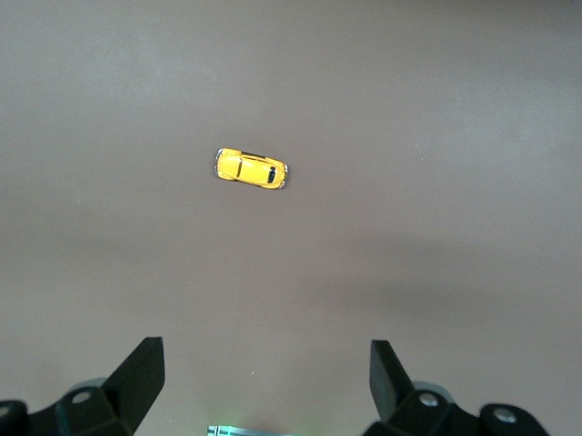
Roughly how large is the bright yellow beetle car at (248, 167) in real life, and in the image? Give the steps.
True size ≈ 11.2 cm
Edges: (216, 161), (287, 176)
Size in the image = √((287 - 216)² + (176 - 161)²) = 73 px
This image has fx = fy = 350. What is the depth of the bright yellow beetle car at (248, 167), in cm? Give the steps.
Distance from the camera = focal length · true size / size in the image = 350 · 11.2 / 73 = 53.7 cm
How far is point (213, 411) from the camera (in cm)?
65.3
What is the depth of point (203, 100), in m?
0.54
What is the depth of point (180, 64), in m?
0.53
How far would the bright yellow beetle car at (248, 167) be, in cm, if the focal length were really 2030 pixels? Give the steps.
Distance from the camera = focal length · true size / size in the image = 2030 · 11.2 / 73 = 311.5 cm
